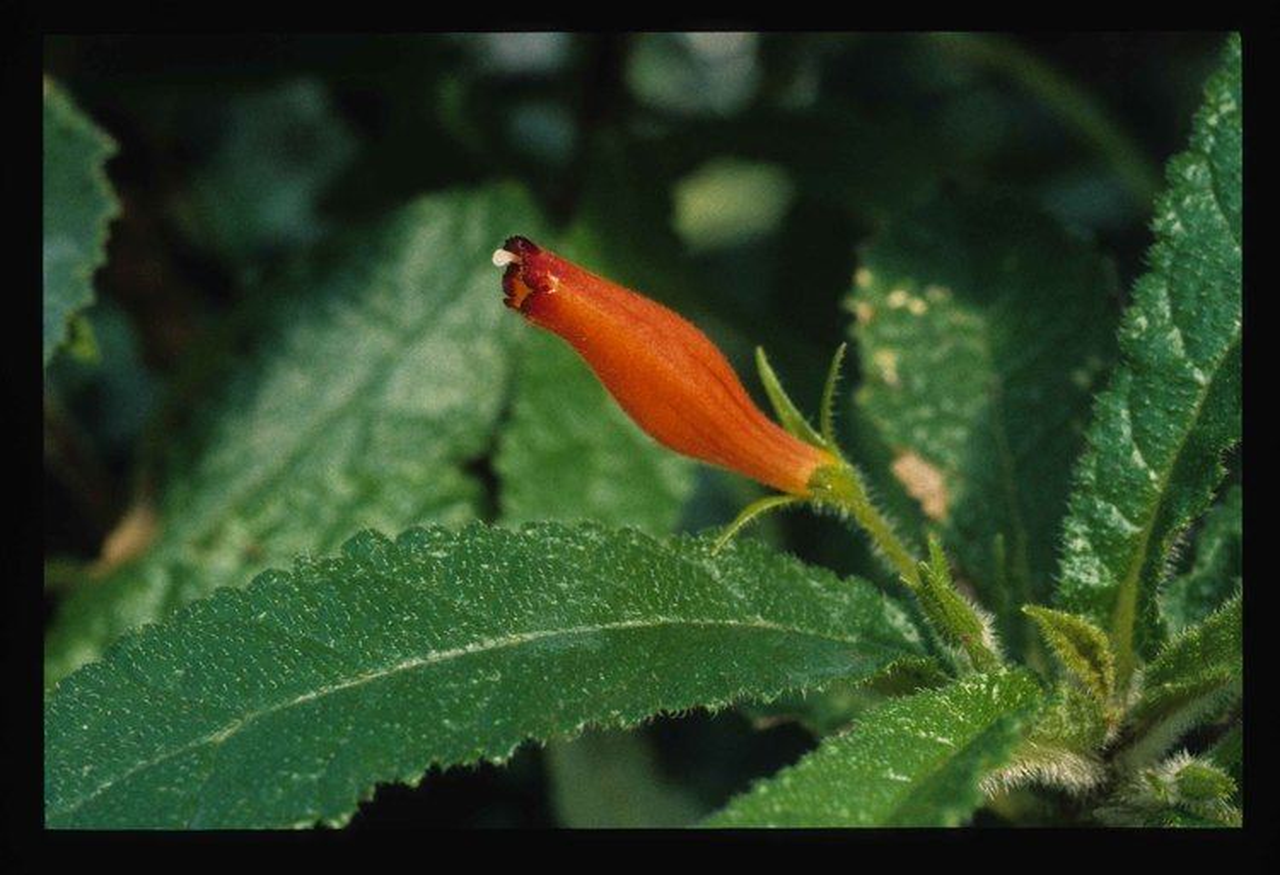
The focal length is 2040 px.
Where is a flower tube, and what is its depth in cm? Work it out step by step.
Pixel: (657, 367)
Edges: (497, 251), (808, 486)
Size in the image = sqrt((808 - 497)**2 + (486 - 251)**2) = 390 px
Actual size ~ 2.9 cm
Distance from the camera = focal length * actual size / size in the image = 2040 * 2.9 / 390 = 15.2 cm
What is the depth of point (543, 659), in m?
0.143
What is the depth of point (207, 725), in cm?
14.0
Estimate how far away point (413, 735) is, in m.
0.139
